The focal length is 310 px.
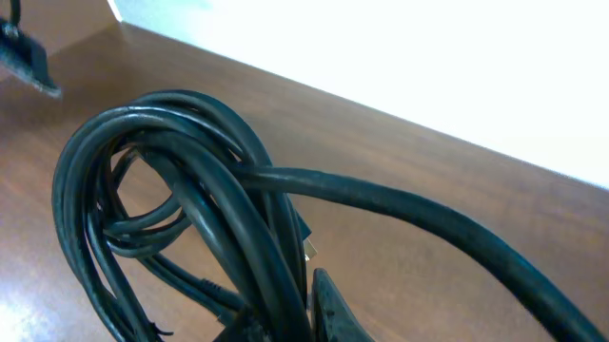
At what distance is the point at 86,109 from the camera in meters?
0.69

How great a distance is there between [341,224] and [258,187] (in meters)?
0.43

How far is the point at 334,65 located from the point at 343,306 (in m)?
0.63

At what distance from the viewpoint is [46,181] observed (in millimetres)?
564

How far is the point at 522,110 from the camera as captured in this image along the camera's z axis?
1.660 ft

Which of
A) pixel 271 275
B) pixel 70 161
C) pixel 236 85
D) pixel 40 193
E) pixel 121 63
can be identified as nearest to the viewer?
pixel 271 275

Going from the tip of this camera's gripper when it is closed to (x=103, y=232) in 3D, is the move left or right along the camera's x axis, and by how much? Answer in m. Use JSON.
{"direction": "left", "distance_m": 0.078}

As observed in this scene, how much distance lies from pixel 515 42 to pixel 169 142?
532mm

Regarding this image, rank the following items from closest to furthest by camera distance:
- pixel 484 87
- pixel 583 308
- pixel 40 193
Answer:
pixel 583 308 < pixel 484 87 < pixel 40 193

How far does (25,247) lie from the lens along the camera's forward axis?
0.48m

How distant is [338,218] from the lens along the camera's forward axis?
1.644ft

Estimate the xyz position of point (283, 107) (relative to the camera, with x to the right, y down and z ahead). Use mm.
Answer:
(-41, -135, 674)

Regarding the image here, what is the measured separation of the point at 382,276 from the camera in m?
0.44

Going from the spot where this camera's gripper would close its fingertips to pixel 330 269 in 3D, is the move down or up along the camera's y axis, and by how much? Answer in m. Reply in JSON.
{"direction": "down", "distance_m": 0.110}

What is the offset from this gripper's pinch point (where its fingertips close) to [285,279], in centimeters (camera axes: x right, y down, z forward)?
(-0.4, -0.9, -2.3)

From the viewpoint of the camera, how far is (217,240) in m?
0.07

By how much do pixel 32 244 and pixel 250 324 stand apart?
603 millimetres

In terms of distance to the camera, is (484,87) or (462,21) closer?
(462,21)

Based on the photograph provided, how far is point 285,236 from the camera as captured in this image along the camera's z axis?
0.274 feet

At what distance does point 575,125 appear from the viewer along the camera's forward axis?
479 mm

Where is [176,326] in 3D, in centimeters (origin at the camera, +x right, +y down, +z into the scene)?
(-16.6, 20.8, 40.6)

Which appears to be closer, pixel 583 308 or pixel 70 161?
pixel 70 161

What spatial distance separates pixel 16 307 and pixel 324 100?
622 millimetres

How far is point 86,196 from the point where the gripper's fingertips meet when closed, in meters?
0.09

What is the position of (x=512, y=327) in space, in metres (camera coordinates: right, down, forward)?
(0.271, 0.203, 0.393)

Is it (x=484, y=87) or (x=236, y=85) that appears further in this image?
(x=236, y=85)

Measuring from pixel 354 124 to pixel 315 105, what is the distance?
0.328 ft
